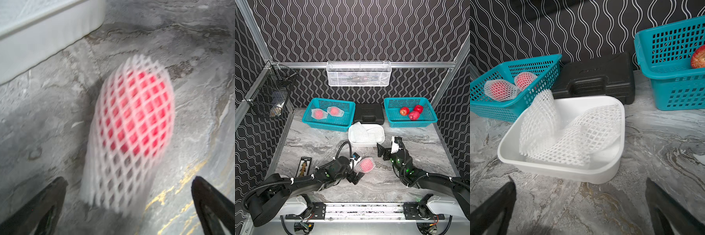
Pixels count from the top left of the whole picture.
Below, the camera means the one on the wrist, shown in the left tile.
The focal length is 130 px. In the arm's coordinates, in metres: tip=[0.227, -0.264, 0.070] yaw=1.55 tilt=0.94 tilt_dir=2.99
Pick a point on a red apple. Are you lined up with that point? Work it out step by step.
Red apple: pixel (138, 114)
Where the gripper would land, going straight down: (122, 184)
Gap right in the picture ≈ 0.006 m
Gap up in the picture ≈ 0.051 m
Picture right, in the arm's axes = (cos(yaw), sin(yaw)) = (cos(1.55), sin(1.55)) = (0.021, 1.000)
Picture up, in the arm's axes = (-sin(yaw), cos(yaw)) = (-1.000, 0.021)
Move = gap right × picture right + gap up × picture up = 0.006 × (0.021, 1.000) + 0.051 × (-1.000, 0.021) = (-0.051, 0.007) m
Goal = tip + move = (0.227, -0.264) + (-0.051, 0.007) = (0.176, -0.257) m
Distance to move = √((-0.051)² + 0.007²) = 0.051 m
Lined up (within 0.02 m)? 0.051 ≥ 0.02, so no
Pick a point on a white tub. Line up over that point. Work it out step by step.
White tub: pixel (16, 54)
Where the gripper would land, going straight down: (122, 184)
Gap right in the picture ≈ -0.123 m
Gap up in the picture ≈ 0.118 m
Picture right, in the arm's axes = (cos(yaw), sin(yaw)) = (cos(1.55), sin(1.55)) = (0.021, 1.000)
Picture up, in the arm's axes = (-sin(yaw), cos(yaw)) = (-1.000, 0.021)
Move = gap right × picture right + gap up × picture up = -0.123 × (0.021, 1.000) + 0.118 × (-1.000, 0.021) = (-0.121, -0.121) m
Goal = tip + move = (0.227, -0.264) + (-0.121, -0.121) = (0.106, -0.385) m
Distance to move = √((-0.121)² + (-0.121)²) = 0.171 m
Lined up before the move (within 0.02 m)? 0.171 ≥ 0.02, so no
